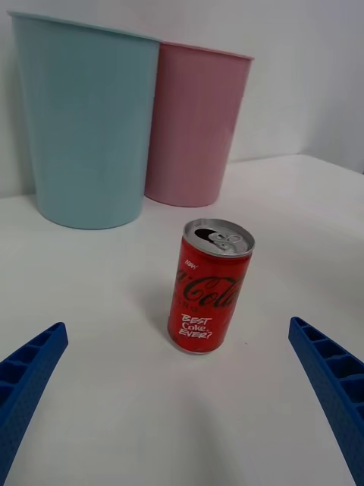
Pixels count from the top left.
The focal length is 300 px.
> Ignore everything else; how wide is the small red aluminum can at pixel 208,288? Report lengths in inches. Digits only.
1.9
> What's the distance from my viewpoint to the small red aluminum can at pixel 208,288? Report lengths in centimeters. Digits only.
21.0
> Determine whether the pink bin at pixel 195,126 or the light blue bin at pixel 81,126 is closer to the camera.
light blue bin
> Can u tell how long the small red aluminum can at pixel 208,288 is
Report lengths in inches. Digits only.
4.4
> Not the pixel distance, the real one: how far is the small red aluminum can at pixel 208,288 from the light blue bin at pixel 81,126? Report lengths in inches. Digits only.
9.1
